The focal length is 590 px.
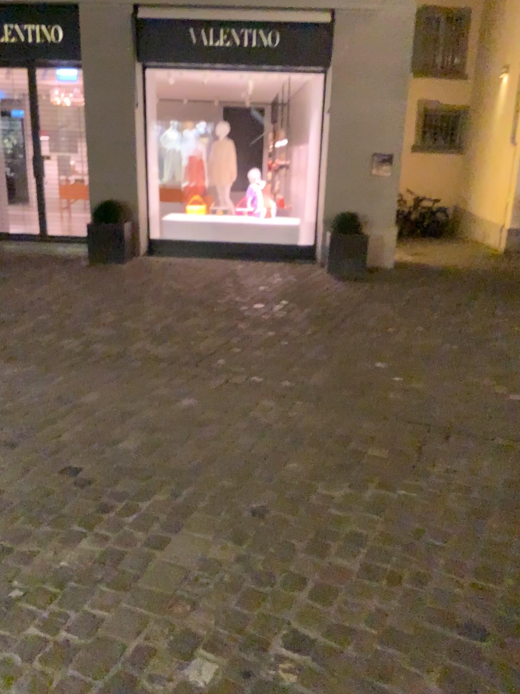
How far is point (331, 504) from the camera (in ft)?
8.09

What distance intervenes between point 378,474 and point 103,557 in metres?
1.28

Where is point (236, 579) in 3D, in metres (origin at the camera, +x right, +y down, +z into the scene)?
(-0.08, 0.78, 2.01)

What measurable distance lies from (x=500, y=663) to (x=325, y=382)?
7.61 ft

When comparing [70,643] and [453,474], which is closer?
[70,643]

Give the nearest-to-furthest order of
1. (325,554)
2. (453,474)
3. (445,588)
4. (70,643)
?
(70,643)
(445,588)
(325,554)
(453,474)

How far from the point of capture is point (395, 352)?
452 centimetres

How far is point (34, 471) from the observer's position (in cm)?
266

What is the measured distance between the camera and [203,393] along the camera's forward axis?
3.65 m

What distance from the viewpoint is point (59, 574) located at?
79.4 inches

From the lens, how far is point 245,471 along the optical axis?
272cm

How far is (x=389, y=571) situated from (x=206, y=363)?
241 cm

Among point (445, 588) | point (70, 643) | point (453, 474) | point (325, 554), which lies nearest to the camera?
point (70, 643)

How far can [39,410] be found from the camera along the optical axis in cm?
332

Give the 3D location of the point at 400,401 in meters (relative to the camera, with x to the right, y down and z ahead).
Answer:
(0.85, 0.34, 3.62)

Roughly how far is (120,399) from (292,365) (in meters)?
1.28

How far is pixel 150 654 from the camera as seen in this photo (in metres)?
1.71

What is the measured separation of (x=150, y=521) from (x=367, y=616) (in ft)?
2.95

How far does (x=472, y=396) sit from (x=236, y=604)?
7.72 ft

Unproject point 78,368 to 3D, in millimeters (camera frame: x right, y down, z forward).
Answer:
(-1225, 148, 4019)

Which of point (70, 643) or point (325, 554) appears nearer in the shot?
point (70, 643)

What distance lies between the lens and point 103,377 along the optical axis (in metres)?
3.87

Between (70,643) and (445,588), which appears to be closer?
(70,643)
